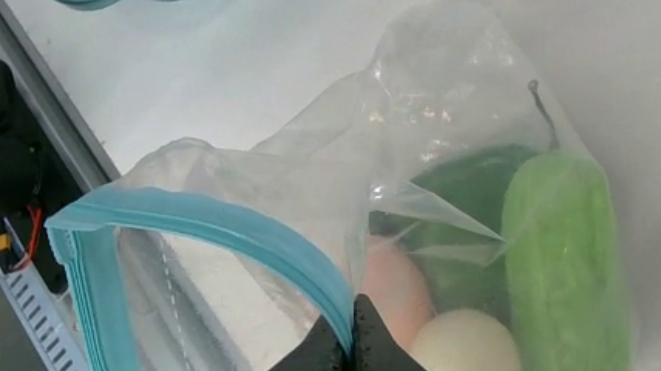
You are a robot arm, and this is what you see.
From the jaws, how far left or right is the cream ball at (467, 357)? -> right: 6.2 centimetres
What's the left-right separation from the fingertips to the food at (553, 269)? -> right: 10.5 centimetres
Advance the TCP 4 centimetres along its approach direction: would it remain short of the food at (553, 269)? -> yes
